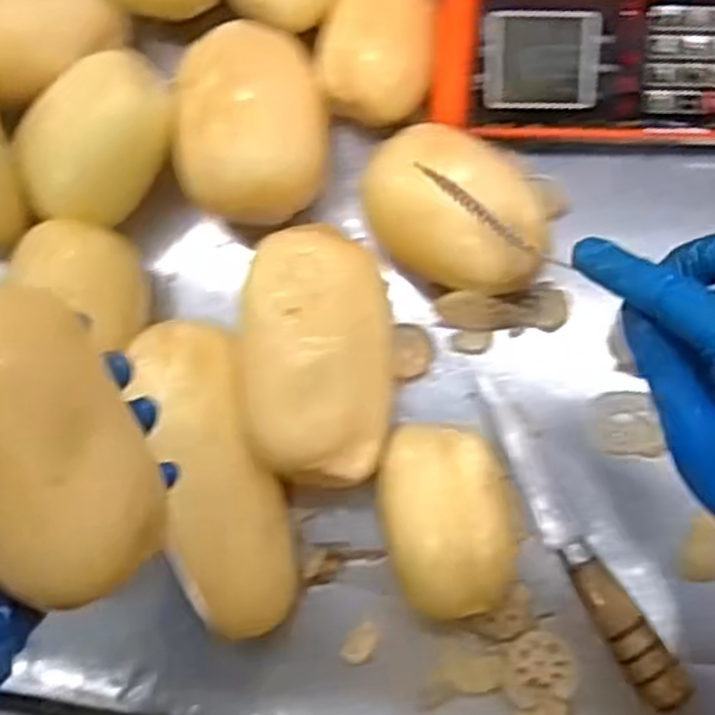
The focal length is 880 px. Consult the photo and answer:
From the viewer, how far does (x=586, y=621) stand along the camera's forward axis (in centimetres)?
49.3

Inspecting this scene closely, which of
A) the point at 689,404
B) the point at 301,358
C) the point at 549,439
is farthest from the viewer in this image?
the point at 549,439

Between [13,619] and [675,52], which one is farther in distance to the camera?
[675,52]

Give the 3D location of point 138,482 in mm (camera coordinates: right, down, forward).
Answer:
(-83, 48, 356)

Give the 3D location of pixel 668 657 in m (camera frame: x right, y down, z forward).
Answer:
(0.167, 0.160, 0.466)

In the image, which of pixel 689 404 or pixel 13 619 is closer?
pixel 689 404

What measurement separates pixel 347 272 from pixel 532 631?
8.89 inches

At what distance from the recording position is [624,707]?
487mm

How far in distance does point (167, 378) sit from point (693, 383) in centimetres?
27.8

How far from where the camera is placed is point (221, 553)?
0.48 metres

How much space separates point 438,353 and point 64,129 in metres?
0.25

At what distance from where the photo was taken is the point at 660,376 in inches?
12.74

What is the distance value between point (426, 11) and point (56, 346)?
0.30 metres

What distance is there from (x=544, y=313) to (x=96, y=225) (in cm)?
26.8

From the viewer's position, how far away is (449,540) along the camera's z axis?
465 mm

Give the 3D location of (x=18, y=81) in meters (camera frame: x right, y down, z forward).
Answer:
(-0.206, -0.171, 0.558)

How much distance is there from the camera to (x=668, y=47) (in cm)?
49.6

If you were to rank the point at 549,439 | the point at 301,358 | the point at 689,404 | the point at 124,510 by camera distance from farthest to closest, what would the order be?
1. the point at 549,439
2. the point at 301,358
3. the point at 124,510
4. the point at 689,404

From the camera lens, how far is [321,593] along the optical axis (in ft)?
1.71

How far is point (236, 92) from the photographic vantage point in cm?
51.5

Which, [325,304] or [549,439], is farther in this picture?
[549,439]

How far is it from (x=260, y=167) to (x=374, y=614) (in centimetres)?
26.5

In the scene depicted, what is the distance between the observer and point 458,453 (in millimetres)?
477
